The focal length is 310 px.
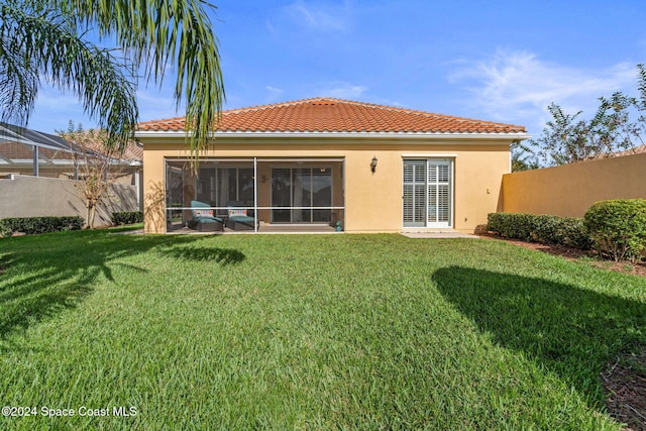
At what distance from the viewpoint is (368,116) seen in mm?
13875

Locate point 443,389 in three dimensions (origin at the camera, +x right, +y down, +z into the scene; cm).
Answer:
(84, 121, 216)

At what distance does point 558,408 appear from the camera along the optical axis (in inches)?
77.6

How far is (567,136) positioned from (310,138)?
14.3 m

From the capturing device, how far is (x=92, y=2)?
11.2ft

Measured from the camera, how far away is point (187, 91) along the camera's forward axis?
4020 millimetres

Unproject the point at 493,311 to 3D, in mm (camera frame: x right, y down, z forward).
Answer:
(1952, 1101, 3551)

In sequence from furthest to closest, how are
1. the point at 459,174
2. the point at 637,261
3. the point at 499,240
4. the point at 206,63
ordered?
the point at 459,174 → the point at 499,240 → the point at 637,261 → the point at 206,63

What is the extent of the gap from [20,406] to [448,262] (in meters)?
6.05

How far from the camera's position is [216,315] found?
11.5 feet

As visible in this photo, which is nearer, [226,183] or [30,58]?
[30,58]

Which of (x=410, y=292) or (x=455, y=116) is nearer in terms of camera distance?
(x=410, y=292)

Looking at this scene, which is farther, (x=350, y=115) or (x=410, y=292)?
(x=350, y=115)

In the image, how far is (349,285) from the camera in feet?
15.3

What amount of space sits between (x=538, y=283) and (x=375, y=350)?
346 centimetres

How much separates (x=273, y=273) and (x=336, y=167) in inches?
391

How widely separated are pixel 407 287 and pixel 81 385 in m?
3.76

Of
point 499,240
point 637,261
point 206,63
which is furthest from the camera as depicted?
point 499,240

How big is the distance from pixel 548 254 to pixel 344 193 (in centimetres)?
643

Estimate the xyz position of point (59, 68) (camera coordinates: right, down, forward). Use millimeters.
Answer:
(-4173, -2330, 4891)

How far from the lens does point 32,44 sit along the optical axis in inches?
180

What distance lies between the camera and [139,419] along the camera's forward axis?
1.86 m

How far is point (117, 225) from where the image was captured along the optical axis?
639 inches
